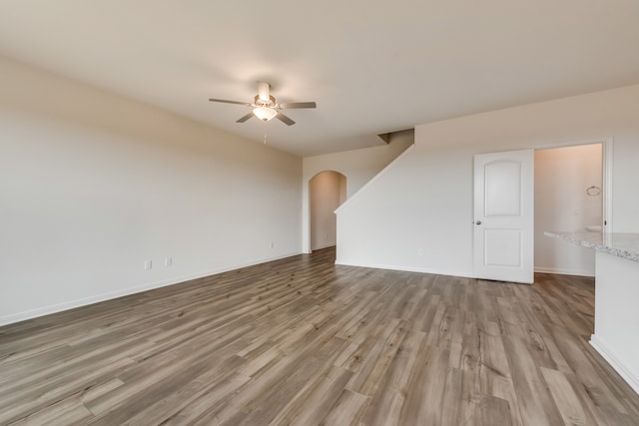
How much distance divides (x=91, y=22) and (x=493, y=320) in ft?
14.9

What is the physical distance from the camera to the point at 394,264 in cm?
463

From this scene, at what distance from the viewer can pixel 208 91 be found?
3.06m

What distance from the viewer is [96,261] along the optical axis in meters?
2.99

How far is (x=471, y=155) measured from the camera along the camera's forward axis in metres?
3.98

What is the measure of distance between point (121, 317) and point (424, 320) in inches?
127

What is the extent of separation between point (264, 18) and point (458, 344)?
3.13 m

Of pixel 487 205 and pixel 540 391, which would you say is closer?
pixel 540 391

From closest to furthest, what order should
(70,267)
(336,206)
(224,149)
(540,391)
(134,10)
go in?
(540,391) → (134,10) → (70,267) → (224,149) → (336,206)

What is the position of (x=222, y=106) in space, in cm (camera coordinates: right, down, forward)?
(-142, -156, 350)

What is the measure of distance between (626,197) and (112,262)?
6.72m

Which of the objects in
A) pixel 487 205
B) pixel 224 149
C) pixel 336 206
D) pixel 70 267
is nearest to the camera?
pixel 70 267

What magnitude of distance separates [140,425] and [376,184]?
4.44 m

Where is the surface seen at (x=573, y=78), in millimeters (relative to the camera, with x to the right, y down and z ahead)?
(2984, -1583, 2814)

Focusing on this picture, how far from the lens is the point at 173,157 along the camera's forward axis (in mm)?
3812

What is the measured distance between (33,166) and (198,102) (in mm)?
1900

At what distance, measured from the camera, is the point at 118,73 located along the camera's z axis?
2.66 meters

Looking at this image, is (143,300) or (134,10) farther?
(143,300)

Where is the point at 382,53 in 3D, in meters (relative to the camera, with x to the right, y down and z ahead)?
(0.62, -1.56, 2.35)

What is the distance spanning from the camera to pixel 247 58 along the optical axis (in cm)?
241

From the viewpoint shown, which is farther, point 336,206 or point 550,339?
point 336,206

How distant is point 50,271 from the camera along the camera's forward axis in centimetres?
266

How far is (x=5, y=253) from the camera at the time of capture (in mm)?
2408
